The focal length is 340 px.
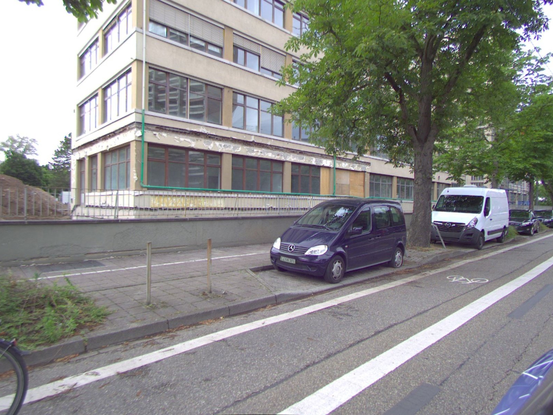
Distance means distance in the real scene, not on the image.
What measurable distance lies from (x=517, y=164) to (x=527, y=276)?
65.5 feet

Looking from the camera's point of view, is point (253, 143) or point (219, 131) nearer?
point (219, 131)

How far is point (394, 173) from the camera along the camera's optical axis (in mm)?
38362

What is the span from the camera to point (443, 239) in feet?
43.1

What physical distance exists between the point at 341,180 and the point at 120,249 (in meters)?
25.3

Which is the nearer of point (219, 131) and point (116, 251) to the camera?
point (116, 251)

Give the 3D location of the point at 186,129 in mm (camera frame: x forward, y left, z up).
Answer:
(20103, 5355, 4451)

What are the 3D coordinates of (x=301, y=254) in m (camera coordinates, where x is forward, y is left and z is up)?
(7.27, -0.52, -0.95)

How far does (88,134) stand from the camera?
23559mm

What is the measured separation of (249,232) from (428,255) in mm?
5733

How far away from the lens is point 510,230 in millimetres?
18296

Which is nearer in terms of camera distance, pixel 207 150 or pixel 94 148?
pixel 207 150

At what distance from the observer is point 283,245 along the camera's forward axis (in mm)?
7692

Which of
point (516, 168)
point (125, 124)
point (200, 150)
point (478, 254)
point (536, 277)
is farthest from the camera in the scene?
point (516, 168)

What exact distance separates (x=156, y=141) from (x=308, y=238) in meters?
14.1

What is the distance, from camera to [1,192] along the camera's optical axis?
29.3 metres

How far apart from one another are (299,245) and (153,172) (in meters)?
20.4

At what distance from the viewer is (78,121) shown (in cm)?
2629

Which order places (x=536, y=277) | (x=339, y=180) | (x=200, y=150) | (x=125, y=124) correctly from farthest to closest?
(x=339, y=180), (x=200, y=150), (x=125, y=124), (x=536, y=277)

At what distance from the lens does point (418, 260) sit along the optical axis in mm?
10415

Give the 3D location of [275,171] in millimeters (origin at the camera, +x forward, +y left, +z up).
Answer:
(25800, 81, 2640)

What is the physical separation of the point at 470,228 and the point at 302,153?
52.5 feet

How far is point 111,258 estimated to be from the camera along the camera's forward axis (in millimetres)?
8436
